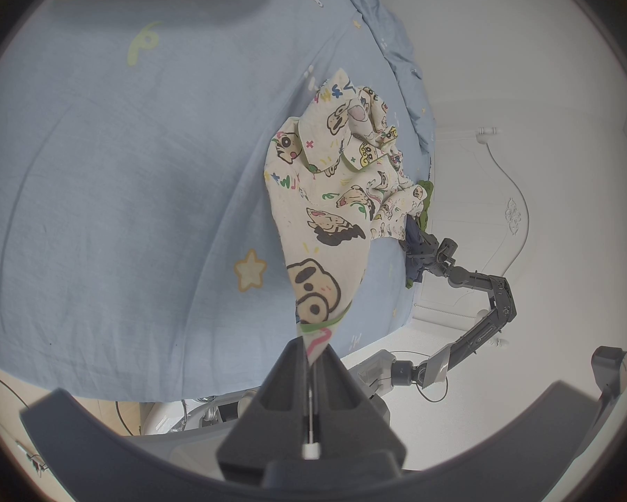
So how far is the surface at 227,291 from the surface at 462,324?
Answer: 1.116m
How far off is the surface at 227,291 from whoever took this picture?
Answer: 0.141m
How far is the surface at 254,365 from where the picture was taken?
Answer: 0.168m
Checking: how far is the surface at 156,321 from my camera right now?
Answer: 0.097m
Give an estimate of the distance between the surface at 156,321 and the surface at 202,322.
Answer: 0.036m
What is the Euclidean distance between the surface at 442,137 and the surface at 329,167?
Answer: 1.485m
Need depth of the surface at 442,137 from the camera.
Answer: 1.051m
